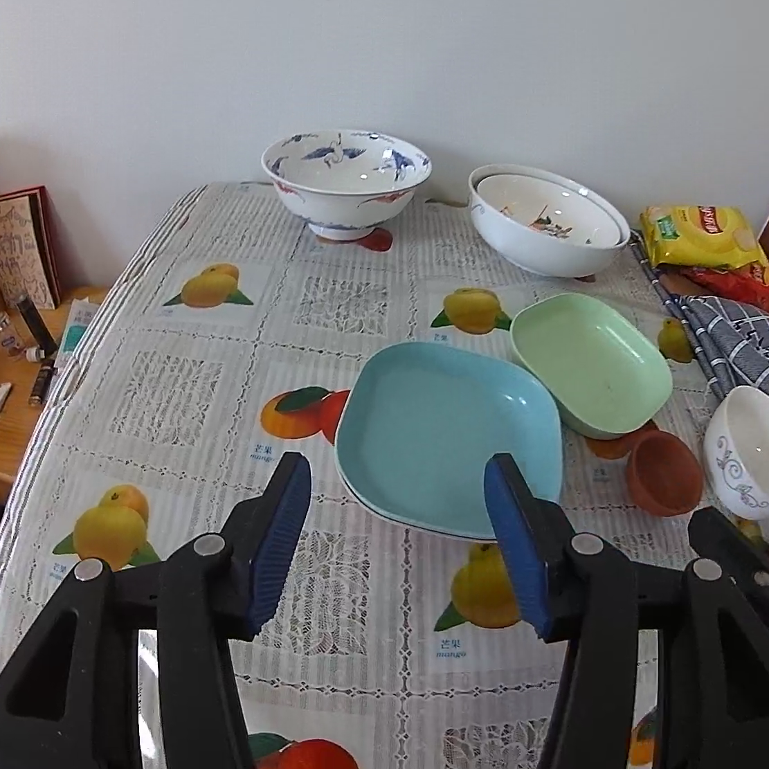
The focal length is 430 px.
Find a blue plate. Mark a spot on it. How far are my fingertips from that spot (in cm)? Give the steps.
Where the fingertips would meet: pixel (396, 468), depth ≈ 13.1 cm
Blue plate: pixel (429, 412), depth ≈ 30.2 cm
Ahead = object depth - fingertip depth = 30.2 - 13.1 = 17.1 cm
Right of the fingertips ≈ 2.3 cm
Down from the fingertips ≈ 0.5 cm
Total distance = √(ahead² + right² + down²) = √(17.1² + 2.3² + 0.5²) = 17.3 cm
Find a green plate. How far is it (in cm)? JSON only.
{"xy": [610, 378], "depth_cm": 35.7}
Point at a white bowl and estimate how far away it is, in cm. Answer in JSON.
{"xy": [387, 169], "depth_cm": 48.1}
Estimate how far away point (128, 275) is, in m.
0.38
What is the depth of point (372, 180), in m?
0.49
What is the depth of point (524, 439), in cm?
28.9
